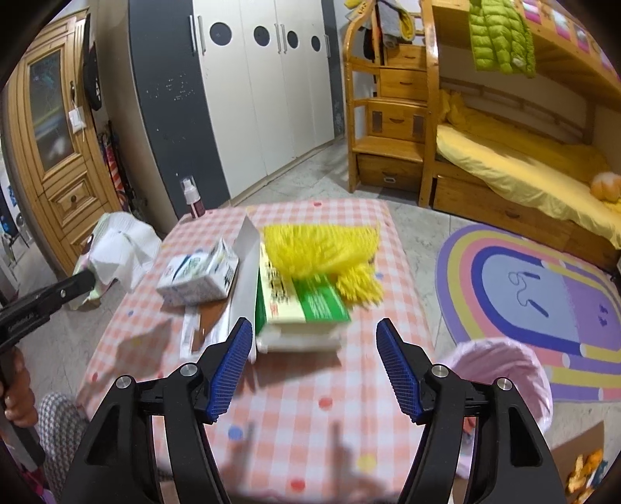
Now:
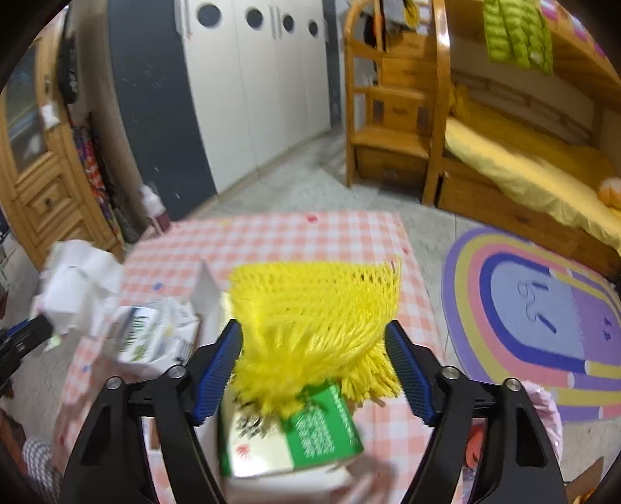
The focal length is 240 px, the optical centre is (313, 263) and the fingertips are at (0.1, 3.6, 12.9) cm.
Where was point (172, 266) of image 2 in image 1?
[209, 238]
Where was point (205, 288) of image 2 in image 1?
[246, 234]
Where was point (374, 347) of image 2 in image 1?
[359, 265]
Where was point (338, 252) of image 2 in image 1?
[337, 223]
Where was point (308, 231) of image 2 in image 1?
[314, 212]
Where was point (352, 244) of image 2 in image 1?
[347, 219]
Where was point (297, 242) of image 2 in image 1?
[306, 219]
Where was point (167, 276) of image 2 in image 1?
[205, 244]
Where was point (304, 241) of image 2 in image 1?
[312, 218]
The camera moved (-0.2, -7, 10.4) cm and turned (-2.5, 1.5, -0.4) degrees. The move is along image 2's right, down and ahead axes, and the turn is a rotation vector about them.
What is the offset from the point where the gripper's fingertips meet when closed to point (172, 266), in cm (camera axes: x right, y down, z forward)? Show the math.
In image 1: (209, 238)
Lens distortion: too large to triangulate
Depth ≈ 29.7 cm
Right of the camera ≈ -20.0 cm
Down from the camera ≈ 0.5 cm
From the fingertips = (right, down, depth) - fingertips = (-20.0, 0.5, 29.7) - (0.1, 3.6, 12.9) = (-20.1, -3.1, 16.8) cm
Between the fingers? no
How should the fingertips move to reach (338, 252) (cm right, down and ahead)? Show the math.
In image 1: (337, 223)
Lens distortion: small
With the camera's turn undone = (337, 223) rotated by (2.5, -1.5, 0.4) degrees = (331, 212)
Disparity in y = 212 - 252 = -40 px
Pixels from centre = 212 - 263 = -51 px
Depth = (focal length × move down - pixels from centre × move ahead) / disparity = (240 × (-7) - (-51) × 10.4) / (-40) = (-1680 - (-530.4)) / (-40) = -1149.6 / (-40) = 28.7 cm
Right of the camera = (x - centre x) × depth / focal length = (338 - 313) × 28.7 / 240 = 3.0 cm
Down from the camera = (y - centre y) × depth / focal length = (252 - 263) × 28.7 / 240 = -1.3 cm
From the fingertips = (right, down, depth) - fingertips = (3.0, -1.3, 28.7) - (0.1, 3.6, 12.9) = (2.9, -4.9, 15.8) cm
Between the fingers? no
